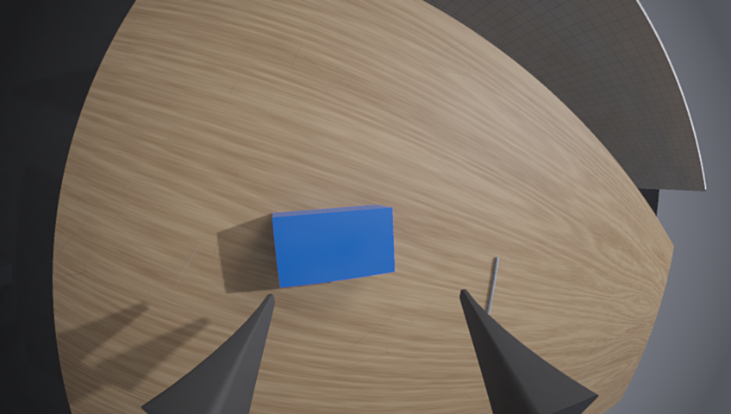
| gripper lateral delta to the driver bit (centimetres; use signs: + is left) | -14.4 |
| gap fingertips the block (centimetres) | 6.9 |
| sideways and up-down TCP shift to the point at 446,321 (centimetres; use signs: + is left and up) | (-8.7, -12.8) |
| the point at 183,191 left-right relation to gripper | left |
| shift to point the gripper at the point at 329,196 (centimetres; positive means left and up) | (2.9, 1.1) |
